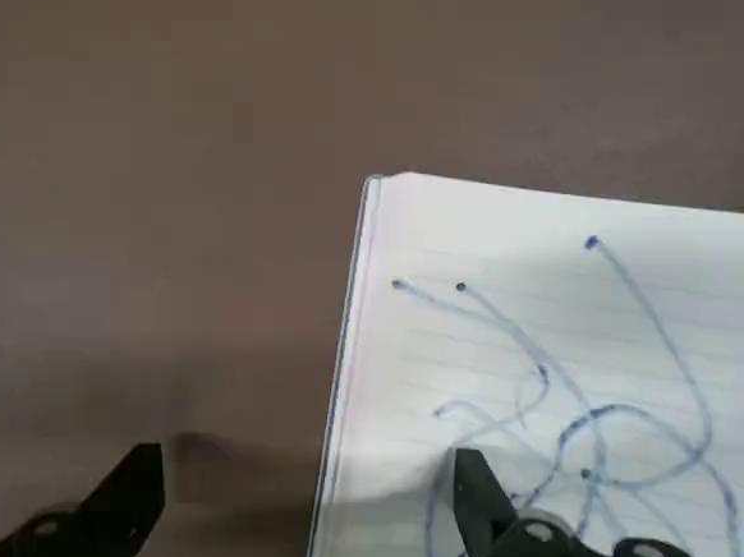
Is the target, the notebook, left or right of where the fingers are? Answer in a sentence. I'd say right.
